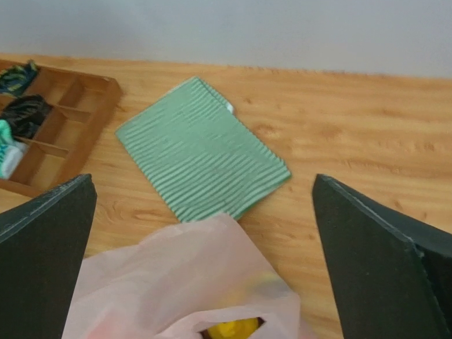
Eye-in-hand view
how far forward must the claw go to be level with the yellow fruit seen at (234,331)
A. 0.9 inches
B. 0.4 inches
A
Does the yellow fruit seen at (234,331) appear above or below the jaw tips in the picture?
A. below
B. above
A
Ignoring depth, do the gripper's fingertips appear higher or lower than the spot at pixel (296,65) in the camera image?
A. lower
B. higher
A
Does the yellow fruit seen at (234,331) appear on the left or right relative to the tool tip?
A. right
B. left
A
